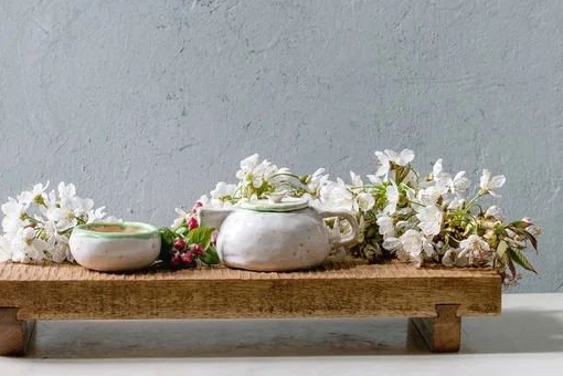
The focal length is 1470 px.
(1) how big is the blossom cluster seen at [397, 212] lengthwise
(in m) A rough figure will do. Digits only.
Solution: 0.3
(2) Where along the depth axis is the white ceramic bowl seen at [115, 246], counting from the camera? (in m) A rough figure will do. Digits only.
Solution: 1.3
(3) What distance separates the teapot lid seen at [275, 204] from the camera? (in m) A rough figure will do. Digits only.
Solution: 1.4
(4) Give me the direct distance from the wooden tray seen at [226, 298] to the teapot lid seen at [275, 204]. (in m) A rough figure will do. Digits only.
Solution: 0.1
(5) How do the teapot lid seen at [275, 204] and the ceramic teapot seen at [275, 233] compare in size? Which is bigger?
Solution: ceramic teapot
